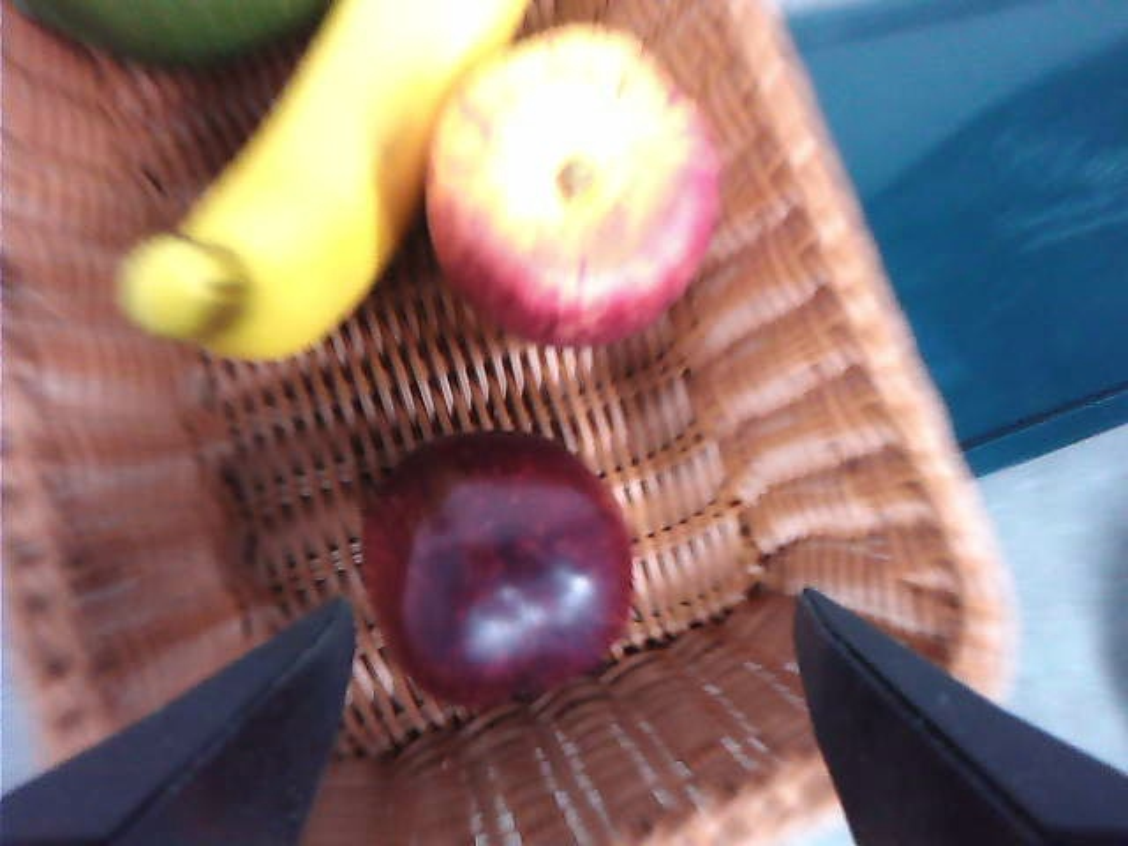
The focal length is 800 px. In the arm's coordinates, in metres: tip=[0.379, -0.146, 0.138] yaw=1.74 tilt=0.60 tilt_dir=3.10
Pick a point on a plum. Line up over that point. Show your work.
Plum: at (497, 566)
Spot straight below the gripper: (553, 615)
Gap right in the picture: about -0.011 m
Gap up in the picture: about 0.010 m
Picture right, in the arm's axes = (cos(yaw), sin(yaw)) = (cos(1.74), sin(1.74)) = (-0.168, 0.986)
Picture up, in the arm's axes = (-sin(yaw), cos(yaw)) = (-0.986, -0.168)
Move = gap right * picture right + gap up * picture up = -0.011 * (-0.168, 0.986) + 0.010 * (-0.986, -0.168) = (-0.008, -0.013) m
Goal = tip + move = (0.379, -0.146) + (-0.008, -0.013) = (0.371, -0.159) m
Distance to move = sqrt((-0.008)^2 + (-0.013)^2) = 0.015 m
Lined up already (within 0.02 m)? 0.015 < 0.02, so yes
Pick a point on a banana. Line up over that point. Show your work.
Banana: at (309, 177)
Spot straight below the gripper: (553, 615)
Gap right in the picture: about -0.054 m
Gap up in the picture: about 0.094 m
Picture right, in the arm's axes = (cos(yaw), sin(yaw)) = (cos(1.74), sin(1.74)) = (-0.168, 0.986)
Picture up, in the arm's axes = (-sin(yaw), cos(yaw)) = (-0.986, -0.168)
Move = gap right * picture right + gap up * picture up = -0.054 * (-0.168, 0.986) + 0.094 * (-0.986, -0.168) = (-0.084, -0.069) m
Goal = tip + move = (0.379, -0.146) + (-0.084, -0.069) = (0.295, -0.215) m
Distance to move = sqrt((-0.084)^2 + (-0.069)^2) = 0.109 m
Lined up already (within 0.02 m)? 0.109 >= 0.02, so no
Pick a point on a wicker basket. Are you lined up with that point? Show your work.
Wicker basket: at (845, 406)
Spot straight below the gripper: (553, 615)
Gap right in the picture: about 0.074 m
Gap up in the picture: about 0.049 m
Picture right, in the arm's axes = (cos(yaw), sin(yaw)) = (cos(1.74), sin(1.74)) = (-0.168, 0.986)
Picture up, in the arm's axes = (-sin(yaw), cos(yaw)) = (-0.986, -0.168)
Move = gap right * picture right + gap up * picture up = 0.074 * (-0.168, 0.986) + 0.049 * (-0.986, -0.168) = (-0.061, 0.065) m
Goal = tip + move = (0.379, -0.146) + (-0.061, 0.065) = (0.318, -0.081) m
Distance to move = sqrt((-0.061)^2 + 0.065^2) = 0.089 m
Lined up (within 0.02 m)? 0.089 >= 0.02, so no
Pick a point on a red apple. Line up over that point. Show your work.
Red apple: at (575, 184)
Spot straight below the gripper: (553, 615)
Gap right in the picture: about 0.003 m
Gap up in the picture: about 0.092 m
Picture right, in the arm's axes = (cos(yaw), sin(yaw)) = (cos(1.74), sin(1.74)) = (-0.168, 0.986)
Picture up, in the arm's axes = (-sin(yaw), cos(yaw)) = (-0.986, -0.168)
Move = gap right * picture right + gap up * picture up = 0.003 * (-0.168, 0.986) + 0.092 * (-0.986, -0.168) = (-0.091, -0.012) m
Goal = tip + move = (0.379, -0.146) + (-0.091, -0.012) = (0.288, -0.158) m
Distance to move = sqrt((-0.091)^2 + (-0.012)^2) = 0.092 m
Lined up already (within 0.02 m)? 0.092 >= 0.02, so no
